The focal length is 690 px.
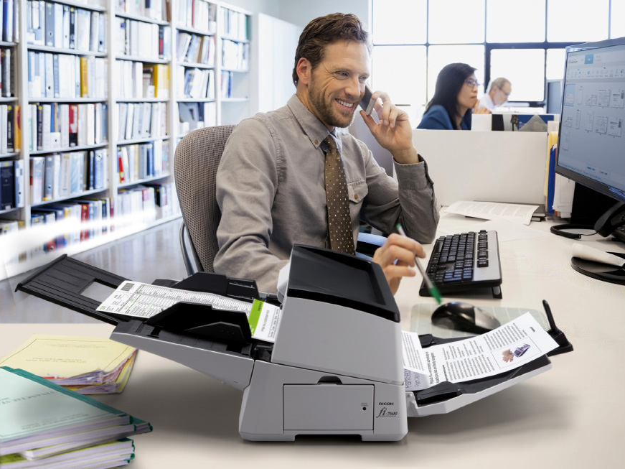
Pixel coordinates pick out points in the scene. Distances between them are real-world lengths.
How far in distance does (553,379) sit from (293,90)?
7705 mm

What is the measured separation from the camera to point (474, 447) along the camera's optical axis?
734 millimetres

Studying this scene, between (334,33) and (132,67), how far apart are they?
3820 mm

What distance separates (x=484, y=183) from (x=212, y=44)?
456 centimetres

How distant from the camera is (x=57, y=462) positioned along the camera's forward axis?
676mm

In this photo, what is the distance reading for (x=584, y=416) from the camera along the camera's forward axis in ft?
2.63

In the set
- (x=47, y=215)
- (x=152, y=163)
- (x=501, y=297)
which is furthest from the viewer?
(x=152, y=163)

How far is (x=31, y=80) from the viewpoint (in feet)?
13.4

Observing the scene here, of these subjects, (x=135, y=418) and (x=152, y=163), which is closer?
(x=135, y=418)

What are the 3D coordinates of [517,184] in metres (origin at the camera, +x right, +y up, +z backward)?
(0.70, 0.17, -2.35)

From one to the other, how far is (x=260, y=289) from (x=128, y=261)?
325 centimetres

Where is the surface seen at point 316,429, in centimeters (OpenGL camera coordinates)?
(0, -21, -73)

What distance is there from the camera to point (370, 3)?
8279 mm

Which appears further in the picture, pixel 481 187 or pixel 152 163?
pixel 152 163

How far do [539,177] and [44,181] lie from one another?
3.17 meters

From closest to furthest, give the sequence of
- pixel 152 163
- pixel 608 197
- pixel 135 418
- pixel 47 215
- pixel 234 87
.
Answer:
pixel 135 418
pixel 608 197
pixel 47 215
pixel 152 163
pixel 234 87

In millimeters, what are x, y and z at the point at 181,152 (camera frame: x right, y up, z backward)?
(-291, 181, -1543)

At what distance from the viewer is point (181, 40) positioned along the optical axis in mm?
5909

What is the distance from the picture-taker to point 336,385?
0.71m

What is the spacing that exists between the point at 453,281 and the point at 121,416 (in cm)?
75

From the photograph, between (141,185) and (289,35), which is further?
(289,35)

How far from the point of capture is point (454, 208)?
221cm

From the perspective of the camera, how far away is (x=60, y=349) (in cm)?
103
